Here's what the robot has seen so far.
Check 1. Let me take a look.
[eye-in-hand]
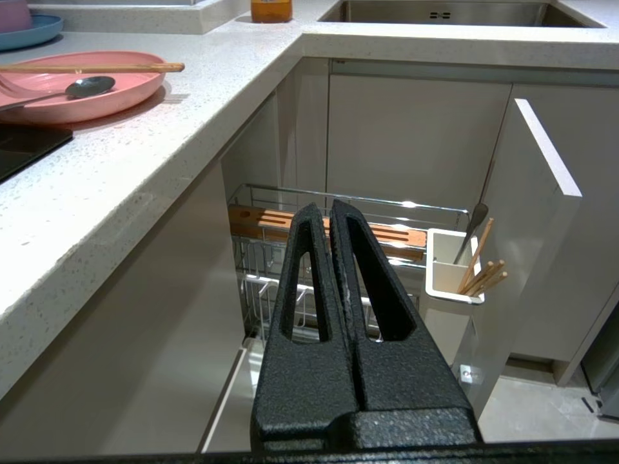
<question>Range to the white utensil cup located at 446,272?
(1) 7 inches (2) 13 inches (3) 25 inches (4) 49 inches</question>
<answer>3</answer>
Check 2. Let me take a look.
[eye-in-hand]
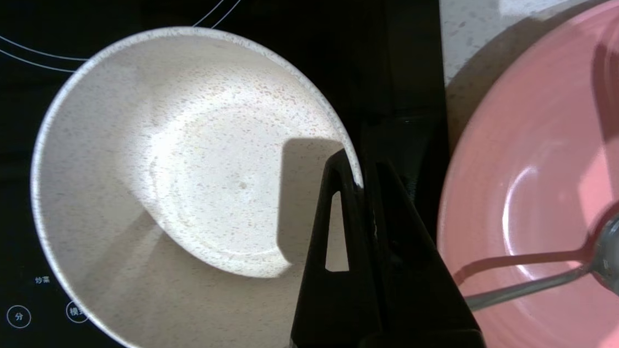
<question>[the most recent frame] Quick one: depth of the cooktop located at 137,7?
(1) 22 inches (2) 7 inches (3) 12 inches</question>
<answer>2</answer>
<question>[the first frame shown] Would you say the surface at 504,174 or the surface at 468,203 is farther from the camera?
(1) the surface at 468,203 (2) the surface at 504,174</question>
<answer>1</answer>
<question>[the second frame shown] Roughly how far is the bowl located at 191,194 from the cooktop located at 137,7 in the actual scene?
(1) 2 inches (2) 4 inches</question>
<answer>2</answer>
